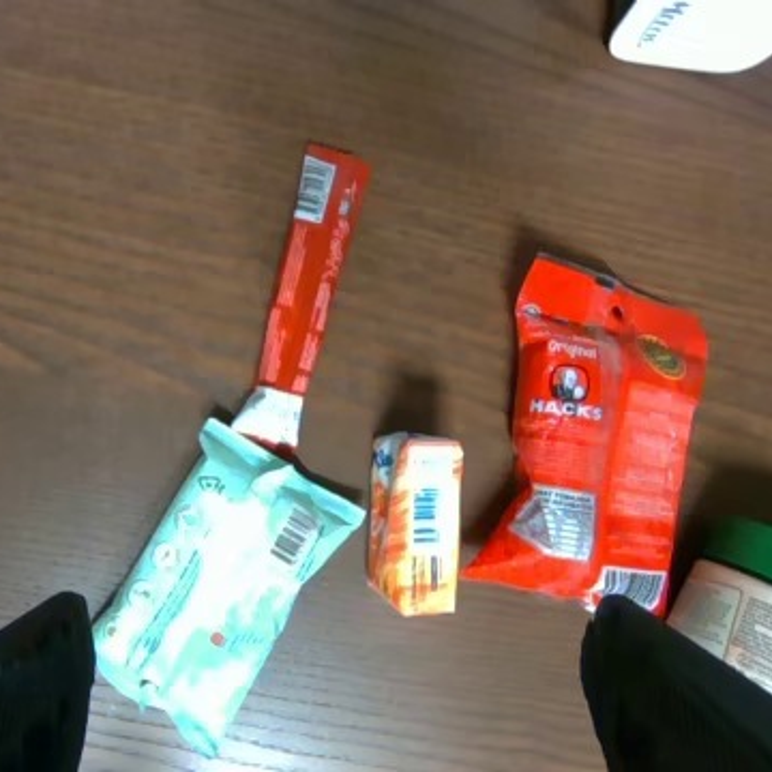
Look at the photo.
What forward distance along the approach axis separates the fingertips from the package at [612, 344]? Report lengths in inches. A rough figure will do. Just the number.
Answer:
9
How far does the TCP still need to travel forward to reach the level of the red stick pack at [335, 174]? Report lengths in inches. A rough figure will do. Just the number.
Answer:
11
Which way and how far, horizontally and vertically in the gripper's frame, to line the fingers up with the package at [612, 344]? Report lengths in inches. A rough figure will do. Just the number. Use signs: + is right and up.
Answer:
[+5, -2]
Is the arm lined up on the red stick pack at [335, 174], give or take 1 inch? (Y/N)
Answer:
Y
